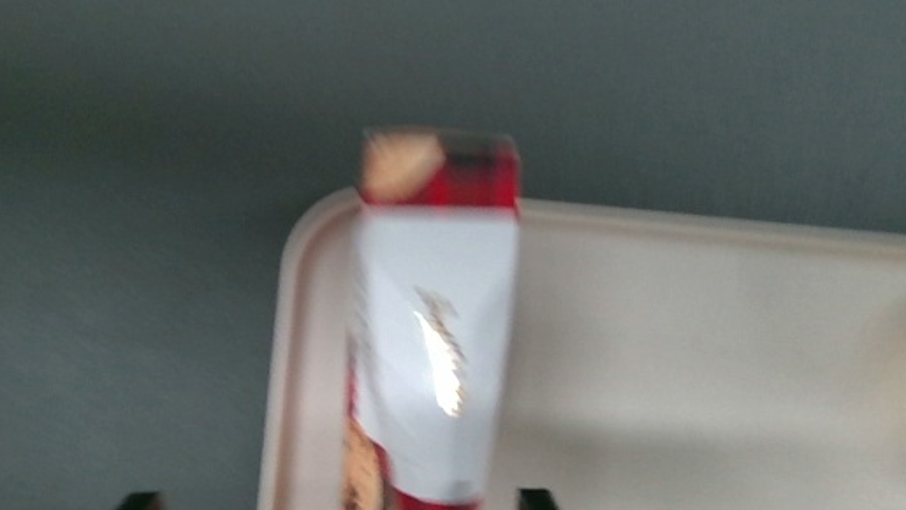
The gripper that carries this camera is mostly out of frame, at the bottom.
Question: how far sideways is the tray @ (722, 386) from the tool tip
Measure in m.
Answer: 0.148 right

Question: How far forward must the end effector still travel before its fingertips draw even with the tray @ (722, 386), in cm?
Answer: 10.9

